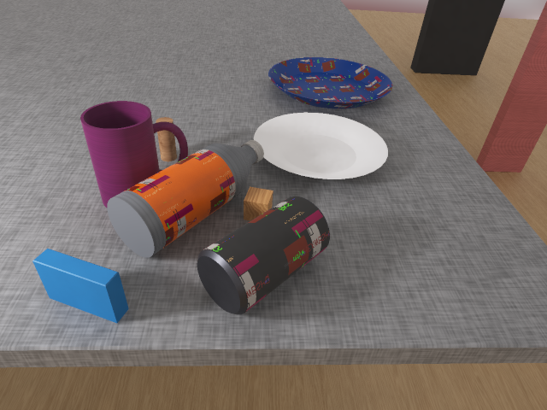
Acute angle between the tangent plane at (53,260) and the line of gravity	90°
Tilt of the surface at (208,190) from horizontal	62°
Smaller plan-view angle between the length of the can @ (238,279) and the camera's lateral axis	46°
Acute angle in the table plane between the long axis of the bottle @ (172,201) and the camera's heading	33°
